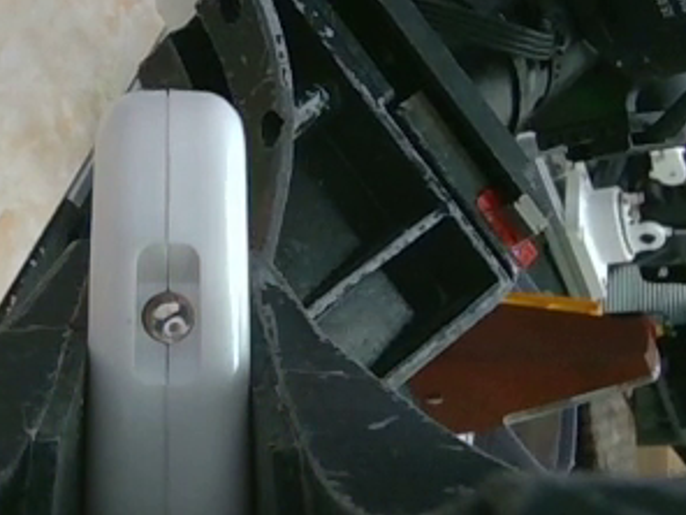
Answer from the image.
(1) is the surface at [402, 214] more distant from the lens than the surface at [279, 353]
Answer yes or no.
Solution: Yes.
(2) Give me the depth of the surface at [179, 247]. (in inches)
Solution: Around 4 inches.
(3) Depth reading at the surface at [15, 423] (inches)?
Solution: Around 3 inches.
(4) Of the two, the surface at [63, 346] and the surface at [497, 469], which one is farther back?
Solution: The surface at [63, 346].
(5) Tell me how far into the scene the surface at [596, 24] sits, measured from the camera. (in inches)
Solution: Around 11 inches.
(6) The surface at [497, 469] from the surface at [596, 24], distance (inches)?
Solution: Around 9 inches.
